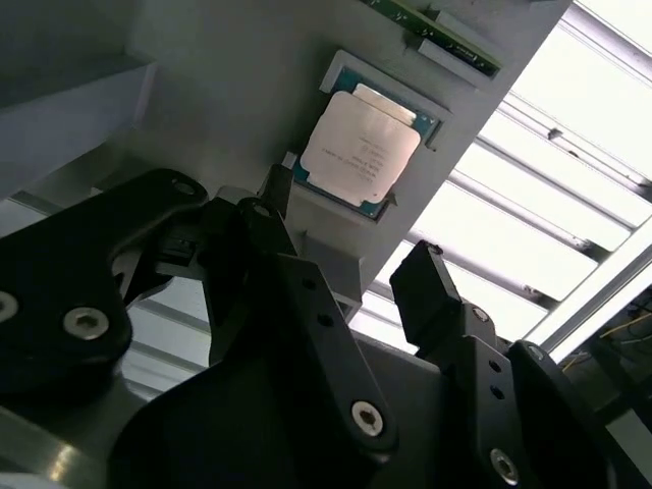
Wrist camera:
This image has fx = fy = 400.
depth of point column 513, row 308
It's roughly 24.5 cm from the lens.
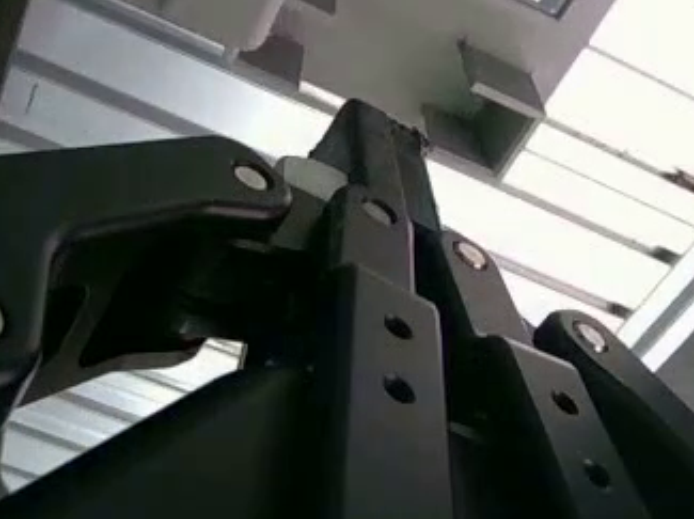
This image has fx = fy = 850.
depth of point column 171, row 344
It's roughly 11.0 cm from the lens.
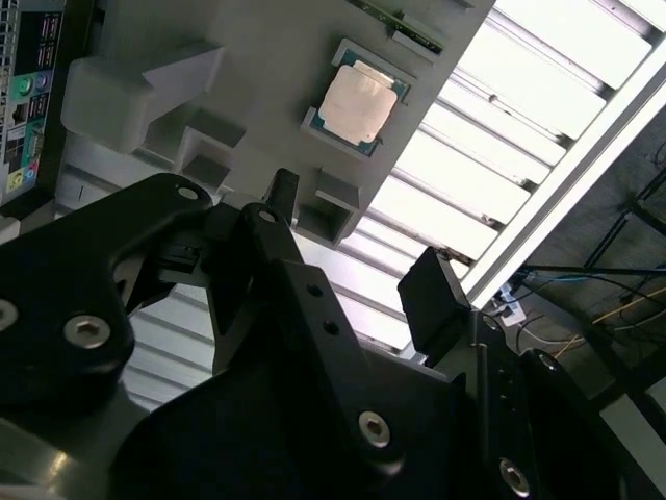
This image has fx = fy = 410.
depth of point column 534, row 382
It's roughly 10.4 cm from the lens.
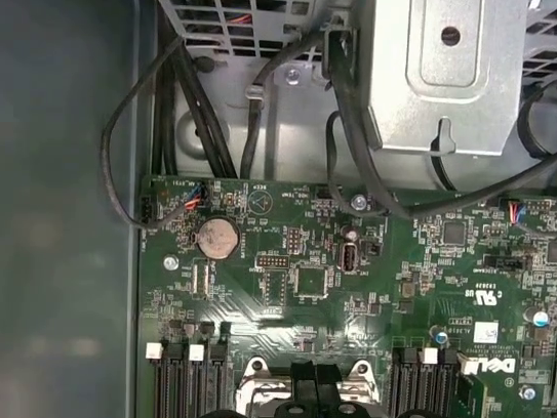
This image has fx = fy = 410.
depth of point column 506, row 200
It's roughly 19.8 cm from the lens.
